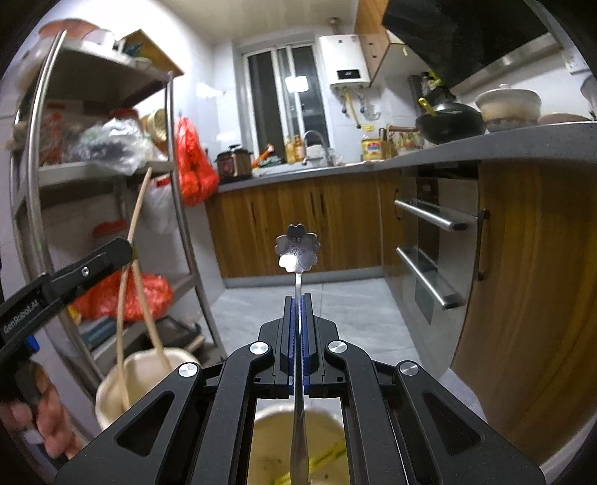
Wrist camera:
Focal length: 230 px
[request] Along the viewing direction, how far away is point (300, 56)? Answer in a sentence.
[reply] I'd estimate 1729 mm.
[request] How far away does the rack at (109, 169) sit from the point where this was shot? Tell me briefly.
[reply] Estimated at 407 mm.
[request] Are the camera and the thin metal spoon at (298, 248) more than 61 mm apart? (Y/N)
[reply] Y
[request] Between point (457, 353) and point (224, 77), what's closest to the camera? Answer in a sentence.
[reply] Point (457, 353) is closer to the camera.
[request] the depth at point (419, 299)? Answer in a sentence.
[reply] It's roughly 799 mm from the lens.
